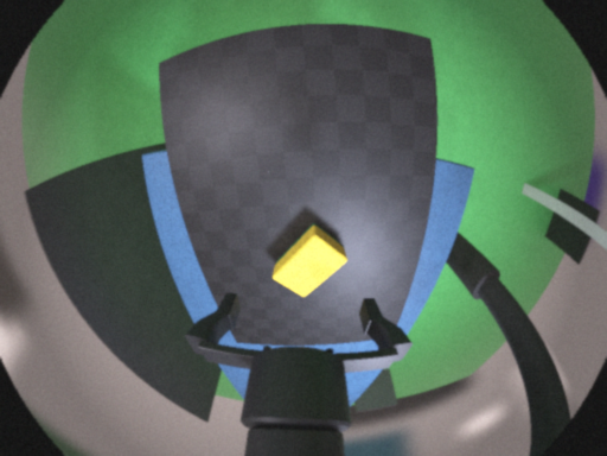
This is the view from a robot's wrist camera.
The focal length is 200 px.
Along the camera's viewing axis, the sponge at (310, 260) is 26.8 cm out.
The range from the camera to point (519, 249) is 128.7 cm.
The z-distance from the camera to point (419, 290) is 34.6 cm.
The extra depth of point (81, 245) over point (383, 36) is 10.1 cm.
Point (129, 270) lies at roughly 43.6 cm from the camera.
The range from the camera to point (338, 277) is 32.7 cm.
